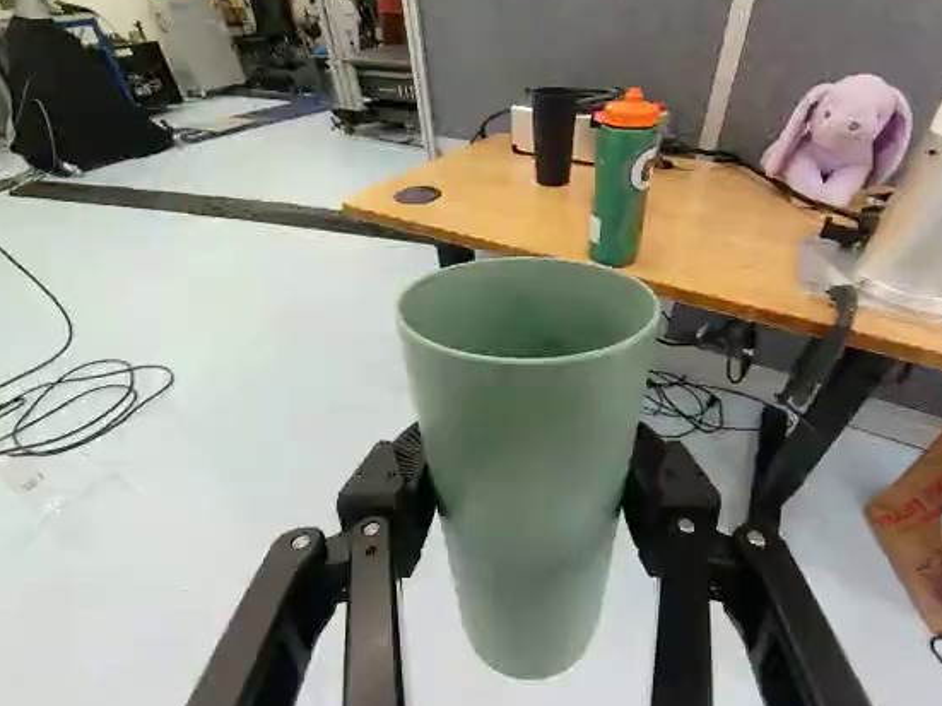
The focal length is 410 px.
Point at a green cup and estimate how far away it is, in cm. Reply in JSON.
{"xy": [534, 390], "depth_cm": 9.9}
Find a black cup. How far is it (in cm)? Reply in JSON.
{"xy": [553, 101], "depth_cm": 73.4}
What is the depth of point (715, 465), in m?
1.10
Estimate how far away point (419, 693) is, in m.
0.74
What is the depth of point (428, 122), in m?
1.29
